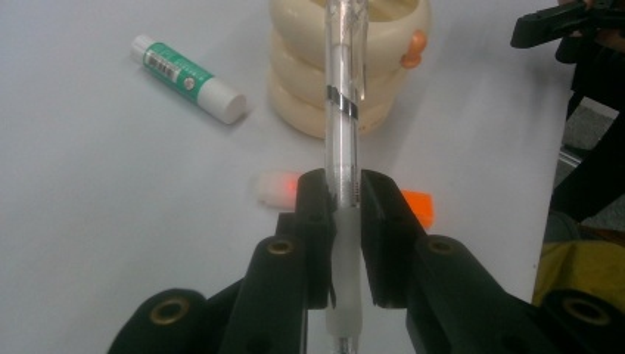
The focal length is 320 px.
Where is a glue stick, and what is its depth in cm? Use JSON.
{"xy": [210, 92], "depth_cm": 22.9}
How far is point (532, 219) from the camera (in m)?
0.243
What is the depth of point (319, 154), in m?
0.245
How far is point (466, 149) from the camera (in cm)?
27.0
